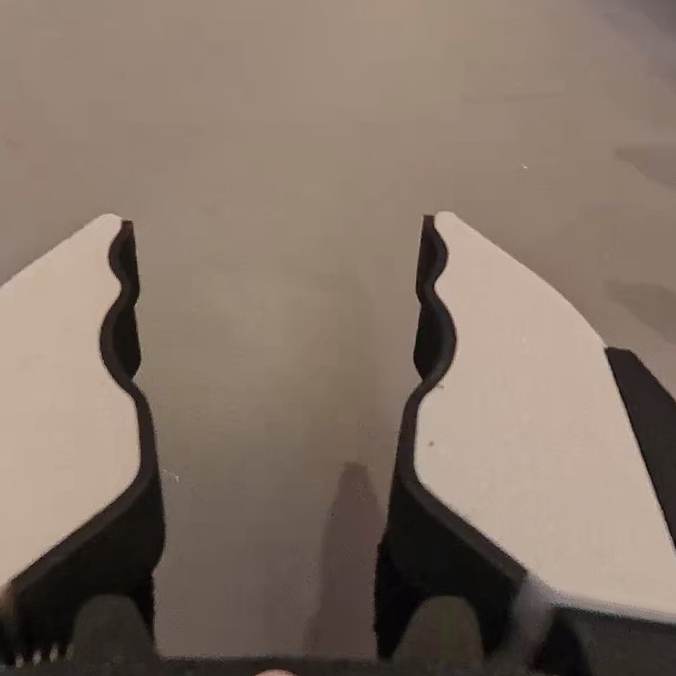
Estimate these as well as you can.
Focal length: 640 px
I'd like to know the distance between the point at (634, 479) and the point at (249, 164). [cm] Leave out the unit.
18.6
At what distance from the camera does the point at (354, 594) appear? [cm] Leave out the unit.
18.3
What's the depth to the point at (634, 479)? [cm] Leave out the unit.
7.7
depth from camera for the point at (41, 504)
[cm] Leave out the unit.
6.9
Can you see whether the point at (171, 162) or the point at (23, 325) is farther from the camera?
point at (171, 162)
